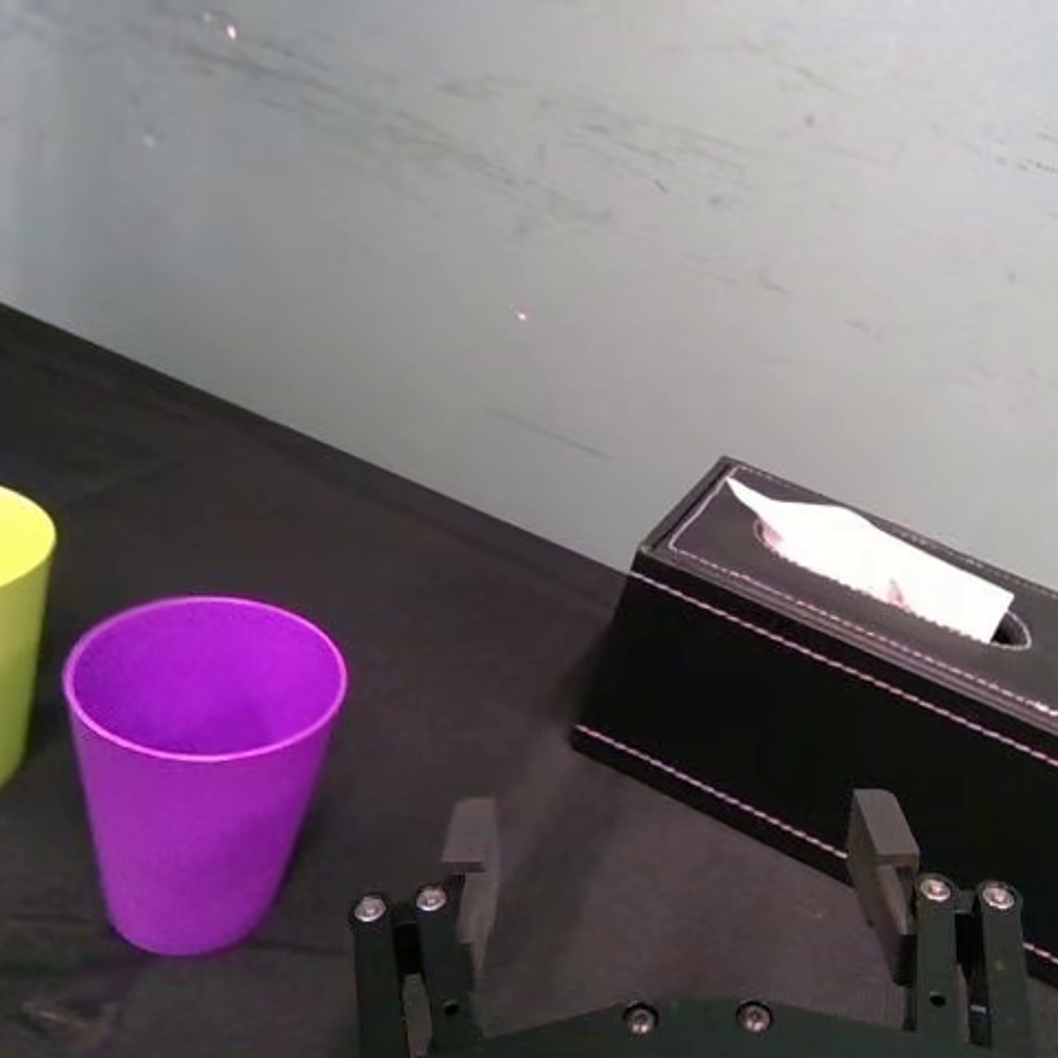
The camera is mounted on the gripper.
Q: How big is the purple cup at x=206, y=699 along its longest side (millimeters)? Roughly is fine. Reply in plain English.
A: Around 94 millimetres long.
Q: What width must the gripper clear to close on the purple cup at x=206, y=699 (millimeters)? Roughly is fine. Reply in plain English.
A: Around 55 millimetres, I'd say.
